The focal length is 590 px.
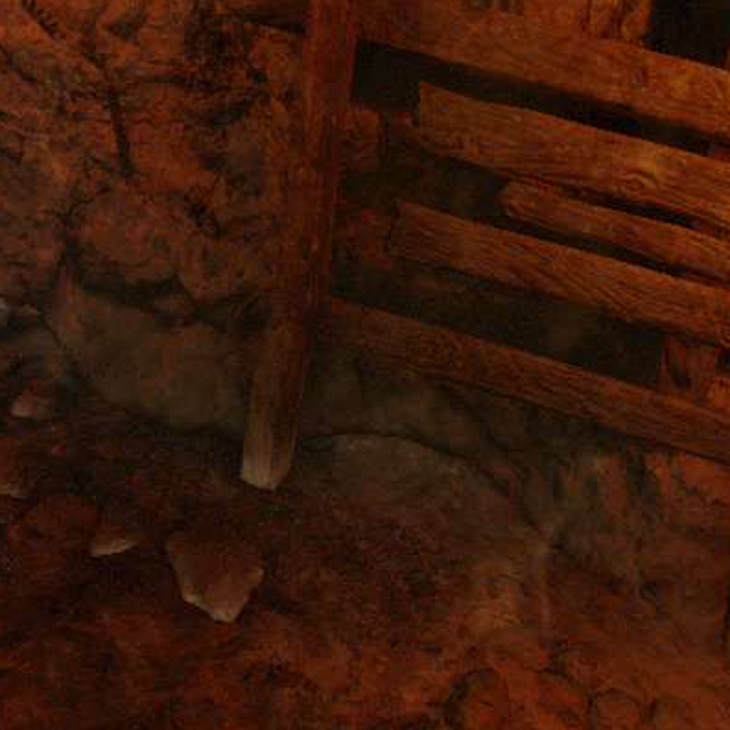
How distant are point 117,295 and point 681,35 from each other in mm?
3238

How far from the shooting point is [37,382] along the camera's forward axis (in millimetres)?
3537

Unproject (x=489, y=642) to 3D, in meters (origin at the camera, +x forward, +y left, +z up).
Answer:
(2.46, -0.54, -1.16)

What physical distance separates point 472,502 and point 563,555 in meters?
0.59

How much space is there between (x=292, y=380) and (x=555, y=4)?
2081 millimetres

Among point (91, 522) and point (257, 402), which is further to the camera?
point (257, 402)

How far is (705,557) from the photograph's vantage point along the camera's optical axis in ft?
8.83

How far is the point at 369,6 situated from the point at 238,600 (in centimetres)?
242

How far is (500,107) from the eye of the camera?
2.31 meters

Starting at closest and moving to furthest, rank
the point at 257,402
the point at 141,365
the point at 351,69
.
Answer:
1. the point at 351,69
2. the point at 257,402
3. the point at 141,365

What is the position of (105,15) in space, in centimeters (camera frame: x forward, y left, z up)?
(304, 123, 171)

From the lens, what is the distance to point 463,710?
6.60 ft

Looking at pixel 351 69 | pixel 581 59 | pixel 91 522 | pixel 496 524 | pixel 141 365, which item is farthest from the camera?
pixel 141 365

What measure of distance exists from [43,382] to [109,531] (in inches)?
51.5

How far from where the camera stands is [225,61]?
3.04 meters

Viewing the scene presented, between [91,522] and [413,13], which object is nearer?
[413,13]

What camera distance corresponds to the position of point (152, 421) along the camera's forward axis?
3.62m

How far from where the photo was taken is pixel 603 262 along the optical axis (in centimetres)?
241

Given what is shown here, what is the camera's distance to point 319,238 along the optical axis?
2595 mm

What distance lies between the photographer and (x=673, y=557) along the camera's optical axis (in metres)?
2.72

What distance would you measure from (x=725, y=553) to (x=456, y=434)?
1.58 meters

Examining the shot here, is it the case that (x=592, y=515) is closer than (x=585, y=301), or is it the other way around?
(x=585, y=301)

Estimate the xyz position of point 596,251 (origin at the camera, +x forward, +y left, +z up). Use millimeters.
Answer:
(2817, -1174, 573)
